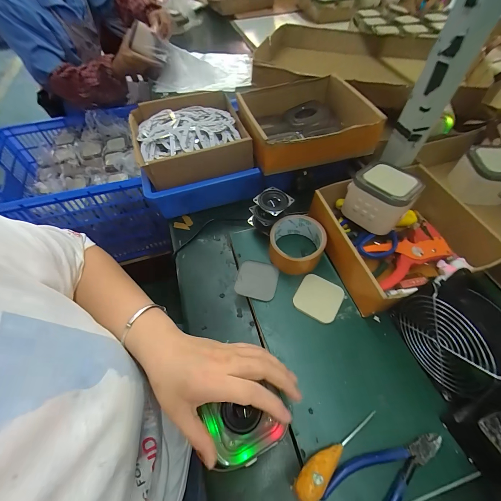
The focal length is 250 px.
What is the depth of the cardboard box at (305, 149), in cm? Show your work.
Opposite edges: (251, 137), (383, 113)
Physical size ≈ 27.1 cm
Size in the image = √((383 − 251)² + (137 − 113)²) = 134 px
Depth = focal length × physical size ÷ size in the image = 250 × 27.1 ÷ 134 = 50.6 cm
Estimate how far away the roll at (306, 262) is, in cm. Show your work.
Opposite edges: (298, 214), (298, 275)
Physical size ≈ 9.9 cm
Size in the image = 275 − 214 = 61 px
Depth = focal length × physical size ÷ size in the image = 250 × 9.9 ÷ 61 = 40.6 cm
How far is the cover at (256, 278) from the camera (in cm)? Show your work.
Opposite edges: (236, 275), (277, 285)
Physical size ≈ 6.7 cm
Size in the image = √((277 − 236)² + (285 − 275)²) = 42 px
Depth = focal length × physical size ÷ size in the image = 250 × 6.7 ÷ 42 = 39.9 cm
